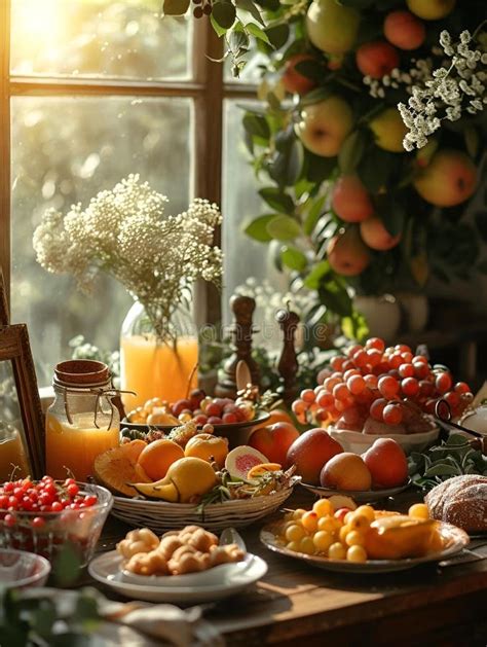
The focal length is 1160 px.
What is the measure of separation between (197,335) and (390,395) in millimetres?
596

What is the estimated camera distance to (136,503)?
5.46 feet

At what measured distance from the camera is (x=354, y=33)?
2486mm

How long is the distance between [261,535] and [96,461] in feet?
0.93

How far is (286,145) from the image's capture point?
275 centimetres

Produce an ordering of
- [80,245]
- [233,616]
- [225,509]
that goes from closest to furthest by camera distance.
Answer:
1. [233,616]
2. [225,509]
3. [80,245]

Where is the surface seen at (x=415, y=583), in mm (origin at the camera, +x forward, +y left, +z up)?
(1526, -227, -342)

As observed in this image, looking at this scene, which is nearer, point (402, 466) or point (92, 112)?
point (402, 466)

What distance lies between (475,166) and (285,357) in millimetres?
645

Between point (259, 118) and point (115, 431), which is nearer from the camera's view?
point (115, 431)

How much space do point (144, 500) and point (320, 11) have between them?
1281 millimetres

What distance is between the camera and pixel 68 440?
5.92 feet

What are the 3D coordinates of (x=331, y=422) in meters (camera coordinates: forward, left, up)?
(2.13, -0.16, -0.18)

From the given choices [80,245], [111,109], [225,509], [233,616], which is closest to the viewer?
[233,616]

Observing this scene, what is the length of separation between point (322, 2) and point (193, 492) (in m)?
1.27

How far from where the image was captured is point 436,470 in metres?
1.88

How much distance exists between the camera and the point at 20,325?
1.83 m

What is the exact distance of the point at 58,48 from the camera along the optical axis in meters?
2.44

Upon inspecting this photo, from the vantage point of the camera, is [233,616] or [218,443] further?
[218,443]

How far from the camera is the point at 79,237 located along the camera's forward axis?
2158mm

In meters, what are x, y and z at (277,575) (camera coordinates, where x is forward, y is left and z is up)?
(1.55, -0.05, -0.34)

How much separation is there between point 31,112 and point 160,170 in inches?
15.0

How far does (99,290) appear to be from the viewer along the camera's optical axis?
2607 mm
